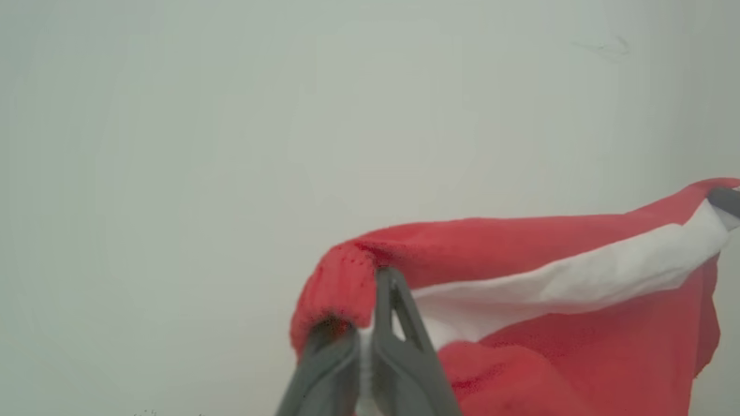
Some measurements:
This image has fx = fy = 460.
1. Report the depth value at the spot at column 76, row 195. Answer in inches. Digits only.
10.5
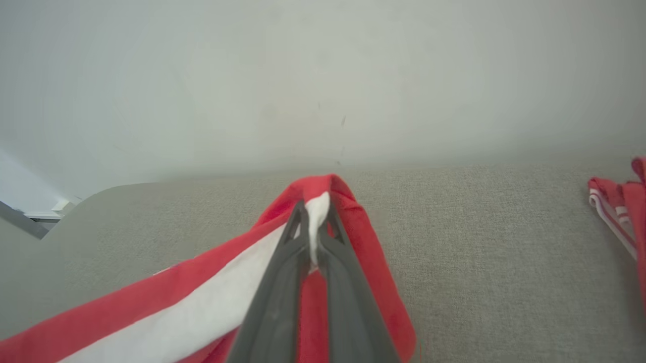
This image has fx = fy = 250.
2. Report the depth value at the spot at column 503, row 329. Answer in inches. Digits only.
6.2
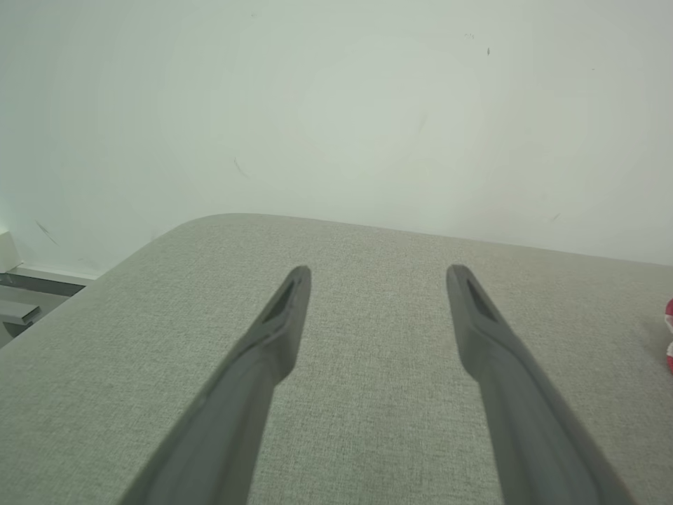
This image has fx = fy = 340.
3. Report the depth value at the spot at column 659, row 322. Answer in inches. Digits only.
11.4
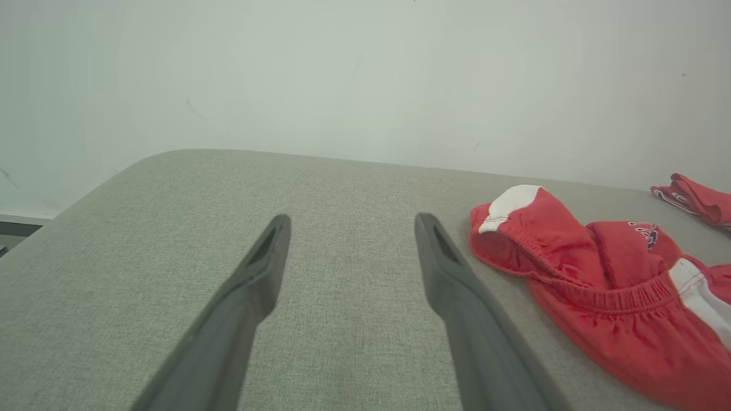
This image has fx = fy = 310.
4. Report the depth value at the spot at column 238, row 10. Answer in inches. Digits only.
20.7
